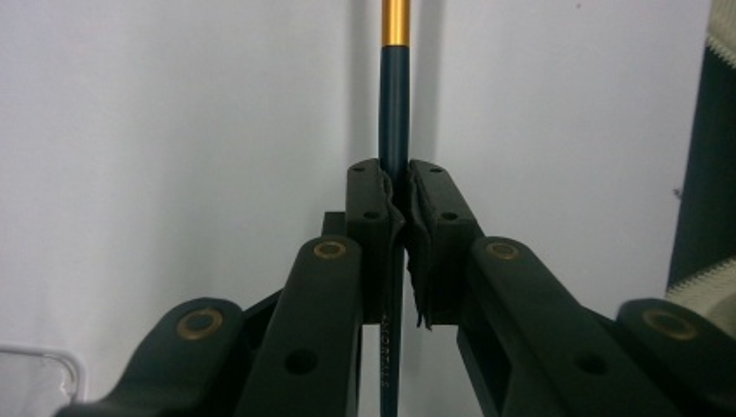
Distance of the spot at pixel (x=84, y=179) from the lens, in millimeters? Approx. 127mm
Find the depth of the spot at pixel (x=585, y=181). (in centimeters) Approx. 12.9cm
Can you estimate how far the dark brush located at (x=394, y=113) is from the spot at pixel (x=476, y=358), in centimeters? Approx. 6.3cm
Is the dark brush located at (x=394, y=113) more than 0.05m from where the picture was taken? Yes
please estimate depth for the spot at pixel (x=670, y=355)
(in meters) Approx. 0.051m
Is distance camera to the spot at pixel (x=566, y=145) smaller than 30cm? Yes
